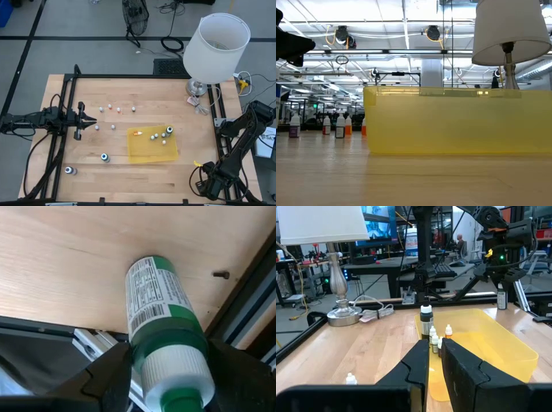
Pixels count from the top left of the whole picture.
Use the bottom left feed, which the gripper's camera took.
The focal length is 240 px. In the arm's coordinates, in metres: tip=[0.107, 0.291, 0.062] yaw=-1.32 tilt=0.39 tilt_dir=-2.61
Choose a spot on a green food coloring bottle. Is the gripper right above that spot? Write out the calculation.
Green food coloring bottle: at (160, 320)
Where the gripper would land: (153, 272)
Error right in the picture ~ -0.005 m (as if seen from straight overhead; perspective puts the point's pixel right of the landing spot)
Error up in the picture ~ 0.015 m (as if seen from straight overhead; perspective puts the point's pixel below the landing spot)
Picture right, in the arm's axes = (cos(yaw), sin(yaw)) = (cos(-1.32), sin(-1.32)) = (0.248, -0.969)
Picture up, in the arm's axes = (-sin(yaw), cos(yaw)) = (0.969, 0.248)
Move = error right * picture right + error up * picture up = -0.005 * (0.248, -0.969) + 0.015 * (0.969, 0.248) = (0.013, 0.009) m
Target = tip + move = (0.107, 0.291) + (0.013, 0.009) = (0.120, 0.300) m
Distance to move = sqrt(0.013**2 + 0.009**2) = 0.016 m
Lined up (within 0.02 m)? 0.016 < 0.02, so yes
